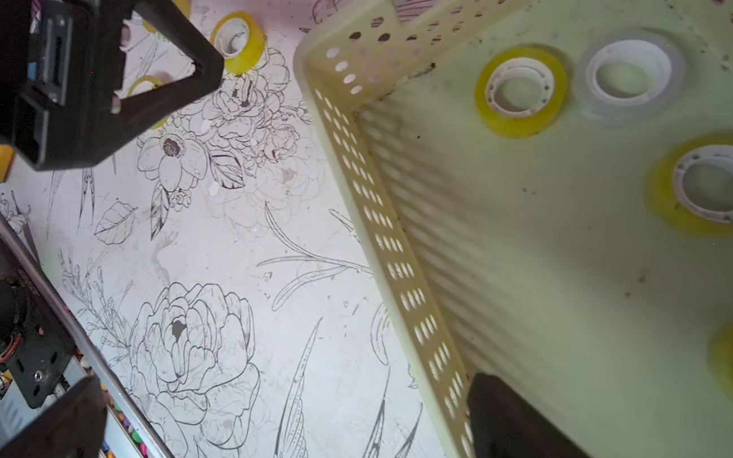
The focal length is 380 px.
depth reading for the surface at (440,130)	27.0 cm
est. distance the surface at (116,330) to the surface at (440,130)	32.2 cm
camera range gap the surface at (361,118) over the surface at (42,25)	19.2 cm
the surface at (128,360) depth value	31.7 cm
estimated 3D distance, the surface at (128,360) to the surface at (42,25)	30.4 cm
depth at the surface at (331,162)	19.9 cm
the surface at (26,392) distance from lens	33.0 cm
